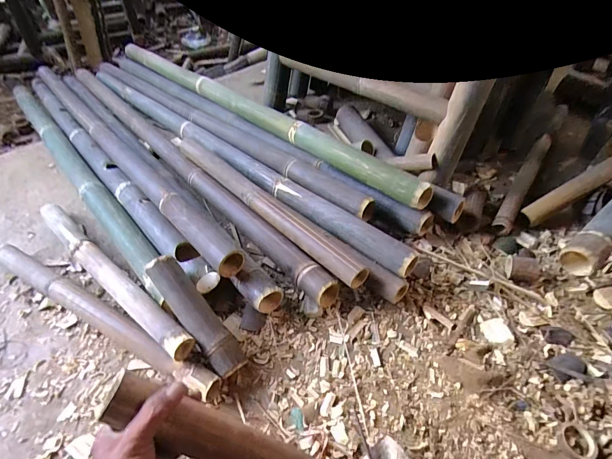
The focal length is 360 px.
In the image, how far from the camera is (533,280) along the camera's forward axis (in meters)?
0.741

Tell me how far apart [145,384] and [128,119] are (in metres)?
1.109

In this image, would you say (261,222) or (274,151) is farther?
(274,151)

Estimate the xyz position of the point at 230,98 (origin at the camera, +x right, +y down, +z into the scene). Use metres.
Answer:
(-0.244, -0.424, 1.165)

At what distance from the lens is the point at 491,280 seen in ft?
2.463

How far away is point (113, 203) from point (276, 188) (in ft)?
1.332

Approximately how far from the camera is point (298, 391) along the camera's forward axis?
0.630 metres

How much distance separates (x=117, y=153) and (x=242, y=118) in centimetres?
37.4

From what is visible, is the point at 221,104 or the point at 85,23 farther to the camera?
the point at 85,23

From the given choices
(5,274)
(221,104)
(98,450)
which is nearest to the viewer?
(98,450)

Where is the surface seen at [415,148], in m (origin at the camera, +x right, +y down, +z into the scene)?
(0.287, -0.212, 0.942)

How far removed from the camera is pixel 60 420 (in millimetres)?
605

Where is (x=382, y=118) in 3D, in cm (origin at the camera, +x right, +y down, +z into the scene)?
(26.2, -37.9, 122.5)

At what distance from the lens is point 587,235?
682 mm

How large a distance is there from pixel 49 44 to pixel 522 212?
2.541m

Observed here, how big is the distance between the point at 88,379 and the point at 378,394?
521 millimetres

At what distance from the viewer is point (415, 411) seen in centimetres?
58.9

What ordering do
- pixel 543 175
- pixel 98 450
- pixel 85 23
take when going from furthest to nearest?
pixel 85 23 → pixel 543 175 → pixel 98 450

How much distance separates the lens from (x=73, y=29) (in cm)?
194.0

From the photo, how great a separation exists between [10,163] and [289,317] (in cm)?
107.9

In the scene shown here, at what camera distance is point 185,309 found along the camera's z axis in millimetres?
639

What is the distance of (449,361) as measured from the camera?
24.82 inches
